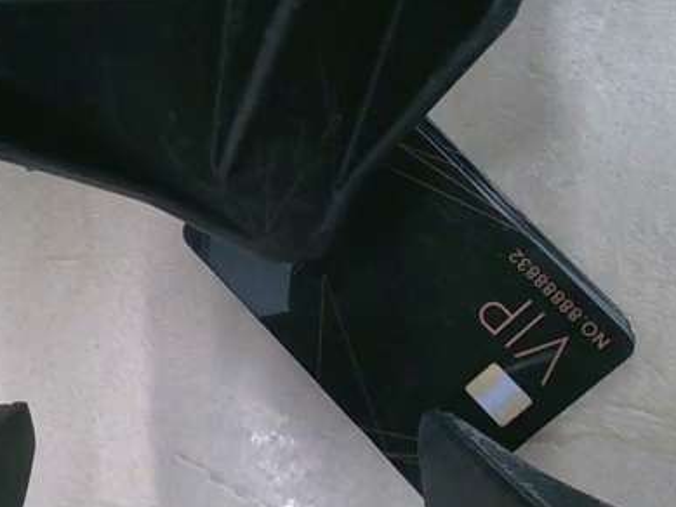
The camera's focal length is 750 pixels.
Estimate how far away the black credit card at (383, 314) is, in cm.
15.7
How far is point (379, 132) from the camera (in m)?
0.101
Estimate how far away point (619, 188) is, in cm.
14.8
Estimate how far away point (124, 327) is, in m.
0.199
